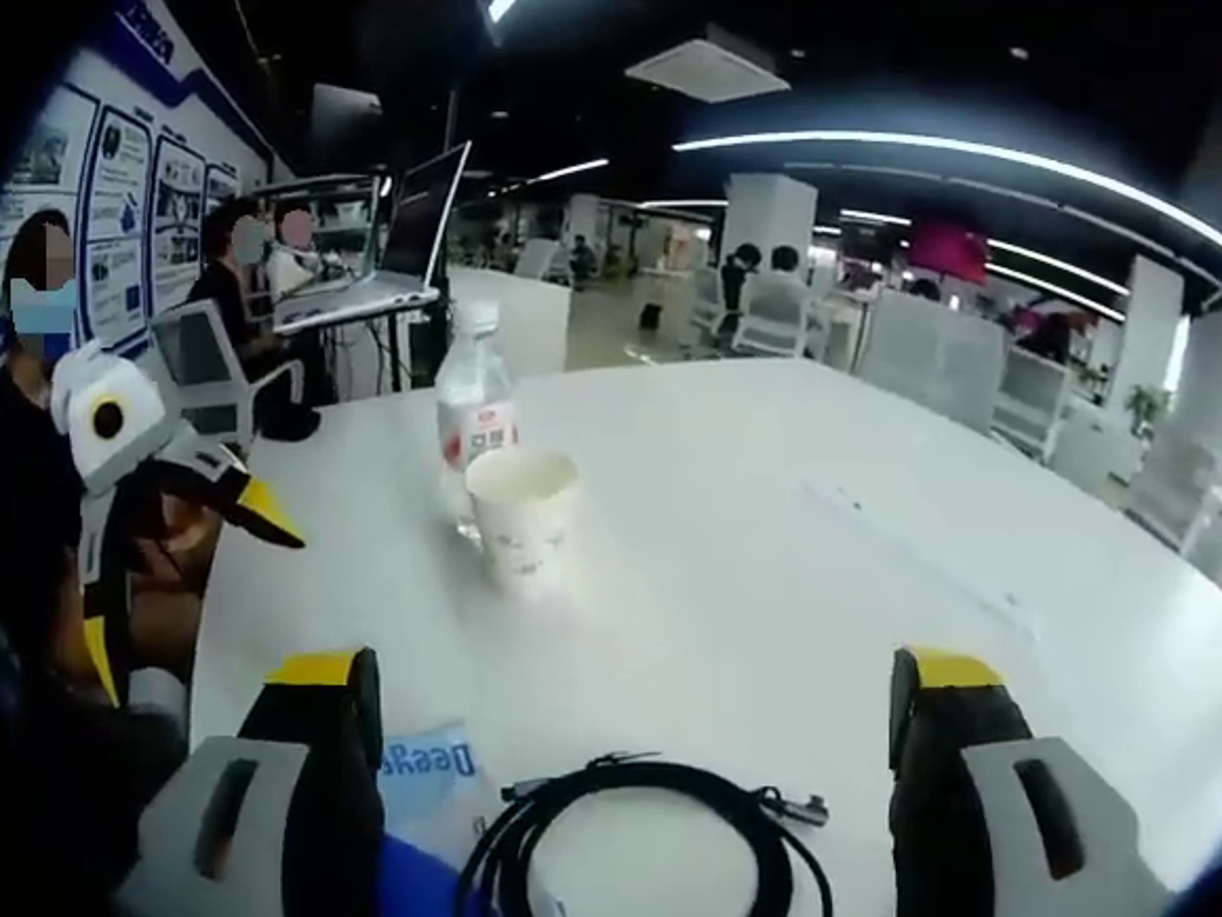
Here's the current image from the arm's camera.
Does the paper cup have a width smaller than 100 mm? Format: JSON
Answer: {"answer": true}
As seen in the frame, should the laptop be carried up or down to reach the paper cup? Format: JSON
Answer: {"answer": "down"}
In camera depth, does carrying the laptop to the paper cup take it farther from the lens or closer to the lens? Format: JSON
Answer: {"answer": "closer"}
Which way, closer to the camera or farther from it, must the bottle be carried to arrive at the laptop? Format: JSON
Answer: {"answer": "farther"}
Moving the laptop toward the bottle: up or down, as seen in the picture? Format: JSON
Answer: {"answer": "down"}
